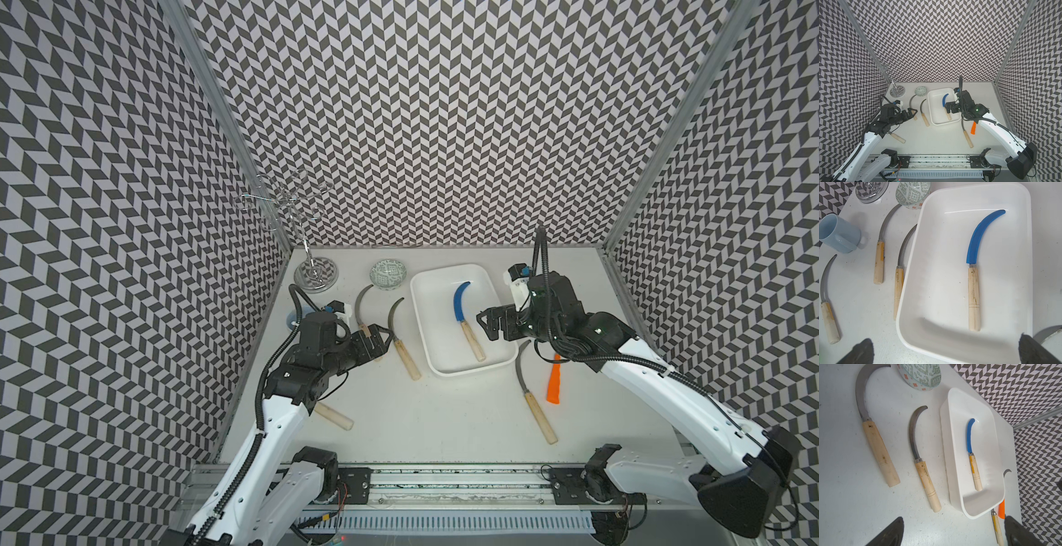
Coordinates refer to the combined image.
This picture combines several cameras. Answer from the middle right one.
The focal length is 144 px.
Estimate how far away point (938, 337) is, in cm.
31.6
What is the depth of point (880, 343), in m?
0.357
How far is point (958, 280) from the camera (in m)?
0.347
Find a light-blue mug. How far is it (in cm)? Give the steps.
Pixel: (838, 234)
Endpoints: (831, 247), (846, 220)
Size in pixels = √((846 − 831)² + (247 − 220)²) = 31 px
True size ≈ 9.7 cm
Depth = focal length × true size ÷ size in pixels = 144 × 9.7 ÷ 31 = 45.1 cm
